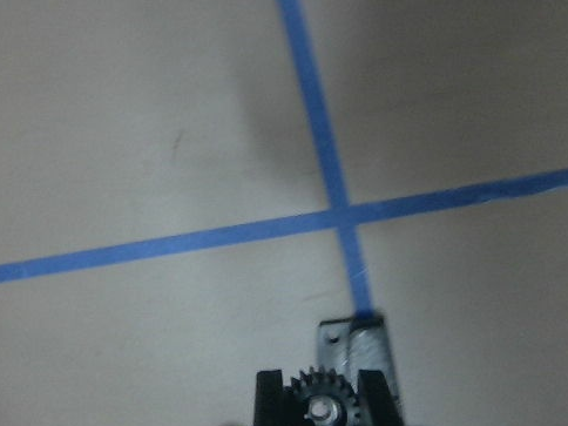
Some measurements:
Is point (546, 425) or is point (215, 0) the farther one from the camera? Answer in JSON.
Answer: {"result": "point (546, 425)"}
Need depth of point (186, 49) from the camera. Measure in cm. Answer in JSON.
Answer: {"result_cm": 24.9}
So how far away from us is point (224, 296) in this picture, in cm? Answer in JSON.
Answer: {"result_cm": 28.4}
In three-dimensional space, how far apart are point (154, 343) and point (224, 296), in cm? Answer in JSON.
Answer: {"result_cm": 4.9}
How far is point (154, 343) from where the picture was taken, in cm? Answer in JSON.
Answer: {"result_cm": 29.5}
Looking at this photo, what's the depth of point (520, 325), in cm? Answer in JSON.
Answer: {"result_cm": 28.1}
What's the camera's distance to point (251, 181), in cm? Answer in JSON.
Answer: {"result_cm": 26.6}
